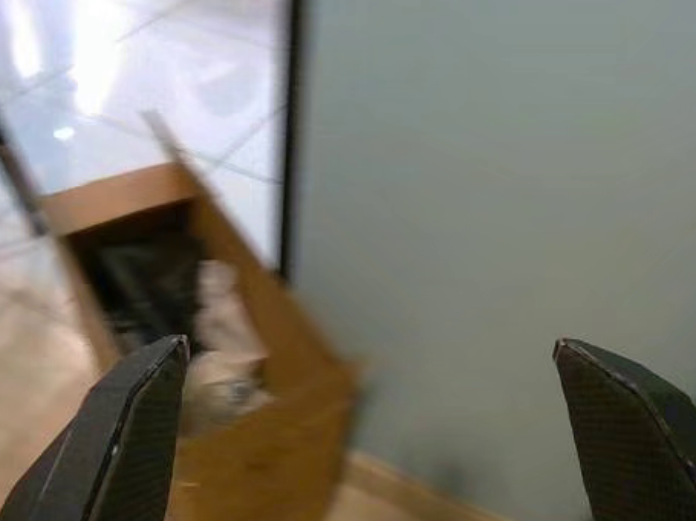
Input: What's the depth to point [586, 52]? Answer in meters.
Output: Around 0.359 m.
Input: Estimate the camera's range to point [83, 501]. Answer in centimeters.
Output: Around 6.8 cm.
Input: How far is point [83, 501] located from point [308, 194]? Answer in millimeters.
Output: Around 468 mm.
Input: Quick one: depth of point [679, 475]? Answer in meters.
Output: Around 0.077 m.
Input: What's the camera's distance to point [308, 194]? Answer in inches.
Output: Around 20.8 in.
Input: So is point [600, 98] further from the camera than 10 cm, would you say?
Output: Yes.
